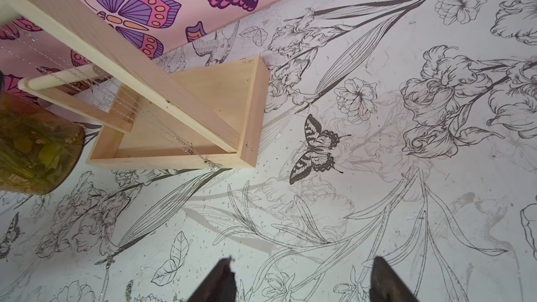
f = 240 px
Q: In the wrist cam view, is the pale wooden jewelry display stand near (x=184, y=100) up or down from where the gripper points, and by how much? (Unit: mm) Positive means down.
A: -14
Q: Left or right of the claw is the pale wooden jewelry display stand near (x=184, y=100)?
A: left
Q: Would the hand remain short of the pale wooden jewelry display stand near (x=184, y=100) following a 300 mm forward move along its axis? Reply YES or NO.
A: NO
